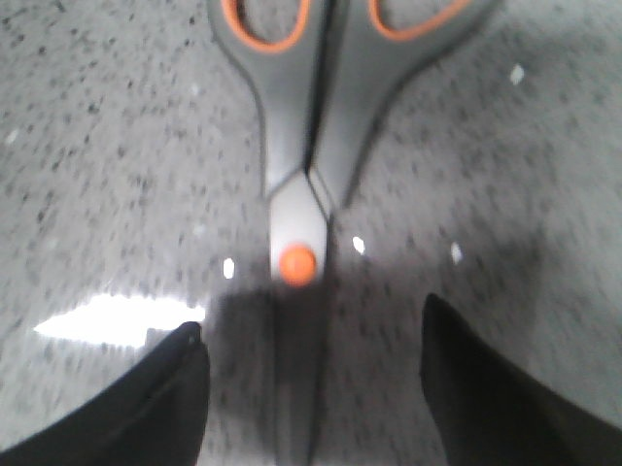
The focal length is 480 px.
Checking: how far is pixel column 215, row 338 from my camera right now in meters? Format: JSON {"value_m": 0.136}
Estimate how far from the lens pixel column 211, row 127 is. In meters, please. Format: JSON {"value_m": 0.136}
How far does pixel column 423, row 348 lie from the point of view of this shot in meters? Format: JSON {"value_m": 0.115}
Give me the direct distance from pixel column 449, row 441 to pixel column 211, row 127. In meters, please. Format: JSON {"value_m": 0.099}
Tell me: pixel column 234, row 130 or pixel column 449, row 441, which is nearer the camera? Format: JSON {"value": "pixel column 449, row 441"}
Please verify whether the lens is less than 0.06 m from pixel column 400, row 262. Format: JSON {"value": false}
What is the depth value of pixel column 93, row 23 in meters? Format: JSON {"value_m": 0.136}
